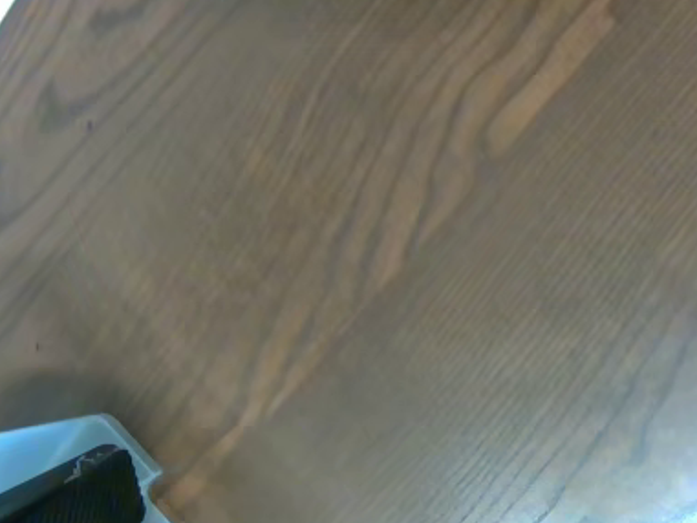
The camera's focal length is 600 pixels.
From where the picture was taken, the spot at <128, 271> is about 44.1 cm away.
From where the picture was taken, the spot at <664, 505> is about 31.1 cm away.
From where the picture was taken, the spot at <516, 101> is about 34.2 cm away.
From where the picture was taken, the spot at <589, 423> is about 32.6 cm away.
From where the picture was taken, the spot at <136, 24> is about 43.7 cm away.
